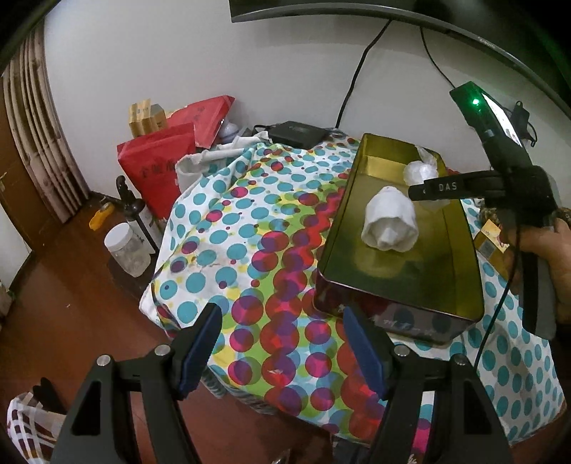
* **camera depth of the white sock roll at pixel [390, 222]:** 8 inches
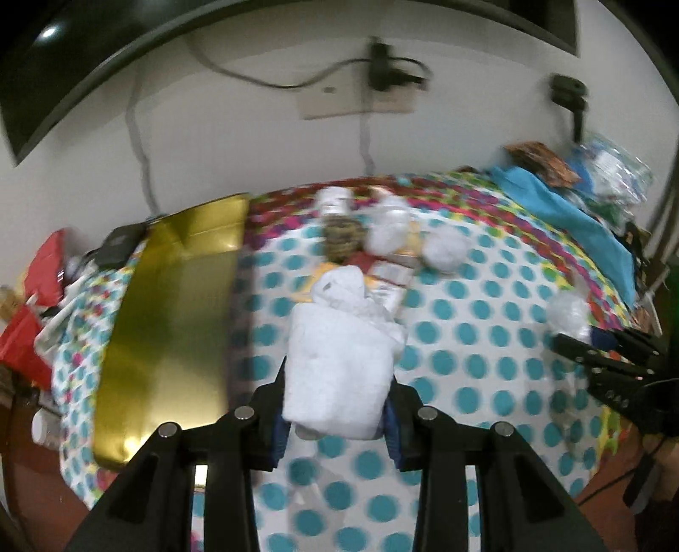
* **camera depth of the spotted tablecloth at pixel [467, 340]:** 9 inches
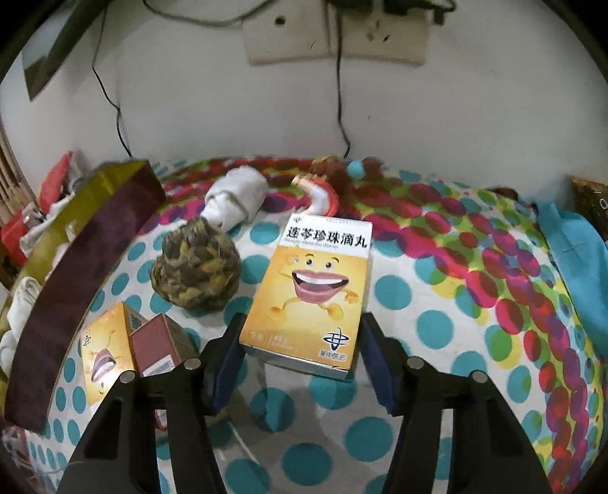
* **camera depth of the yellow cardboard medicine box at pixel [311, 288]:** 4 inches
